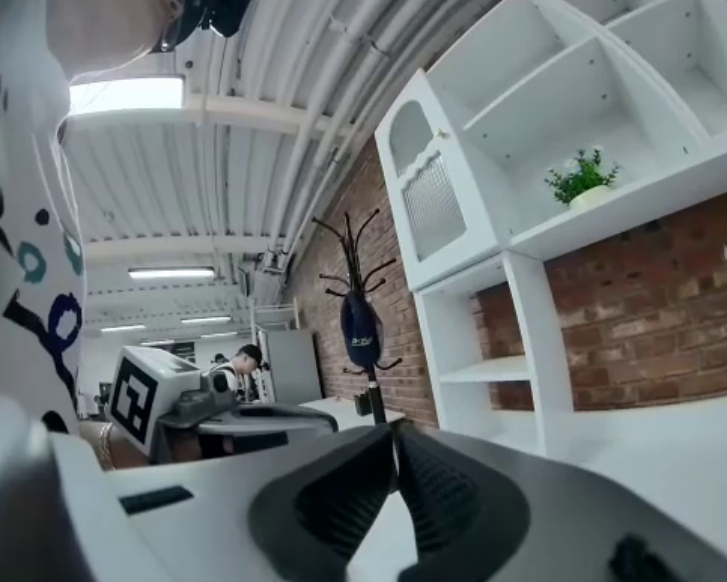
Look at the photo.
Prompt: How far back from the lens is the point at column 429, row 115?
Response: That's 54.0 cm.

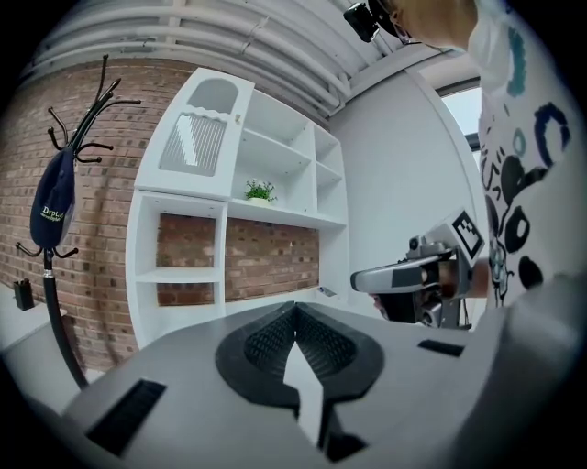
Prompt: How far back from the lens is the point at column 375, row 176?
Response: That's 100.5 cm.

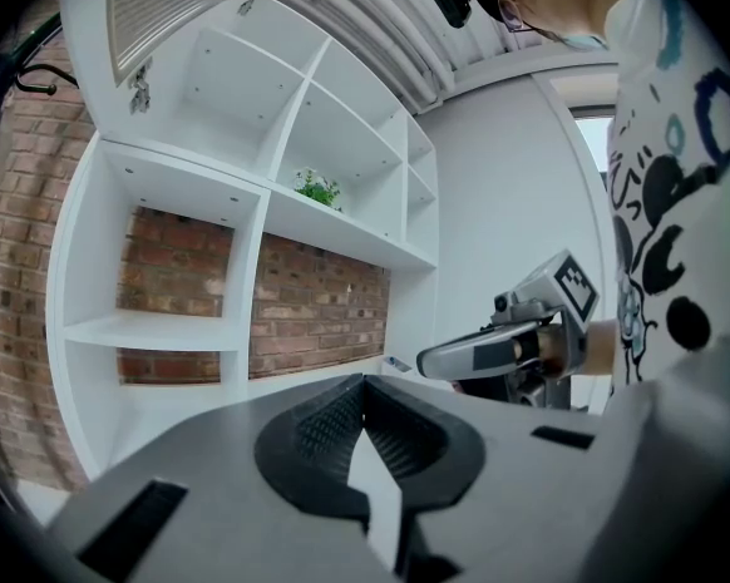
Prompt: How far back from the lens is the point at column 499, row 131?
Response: That's 84.0 cm.

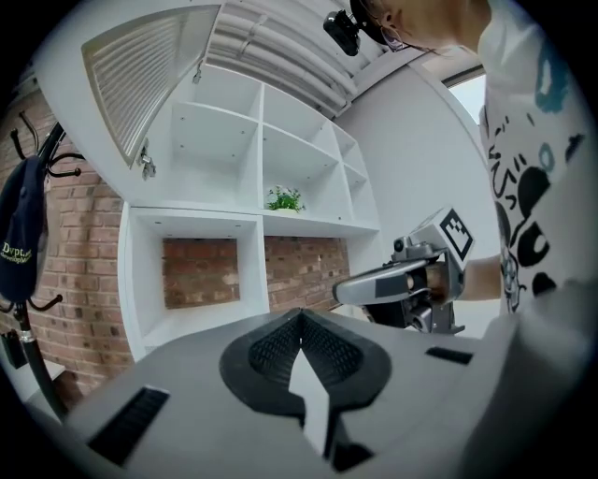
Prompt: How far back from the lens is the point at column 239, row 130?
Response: That's 38.8 cm.

